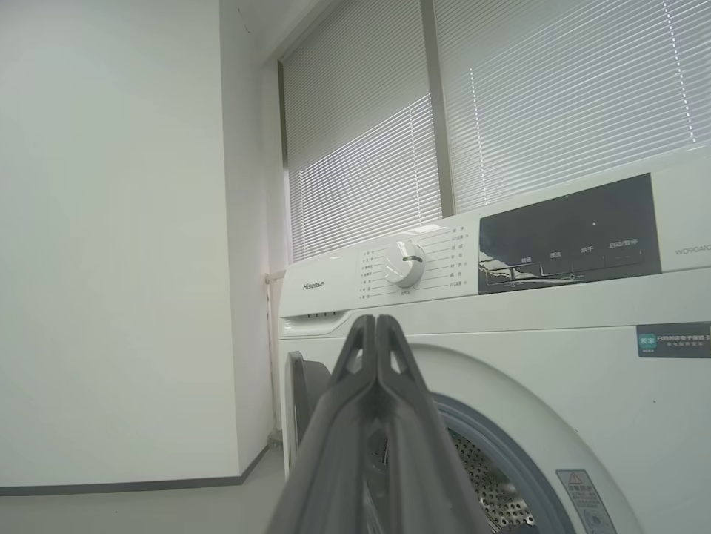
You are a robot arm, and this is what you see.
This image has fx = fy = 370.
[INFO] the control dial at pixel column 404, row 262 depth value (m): 0.45
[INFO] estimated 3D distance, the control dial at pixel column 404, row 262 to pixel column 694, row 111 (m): 1.32
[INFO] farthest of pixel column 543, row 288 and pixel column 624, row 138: pixel column 624, row 138
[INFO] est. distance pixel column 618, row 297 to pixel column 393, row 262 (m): 0.25
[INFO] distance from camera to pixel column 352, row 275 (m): 0.55
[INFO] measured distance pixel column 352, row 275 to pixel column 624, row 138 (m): 1.28
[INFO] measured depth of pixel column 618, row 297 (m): 0.28
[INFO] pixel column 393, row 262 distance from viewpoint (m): 0.47
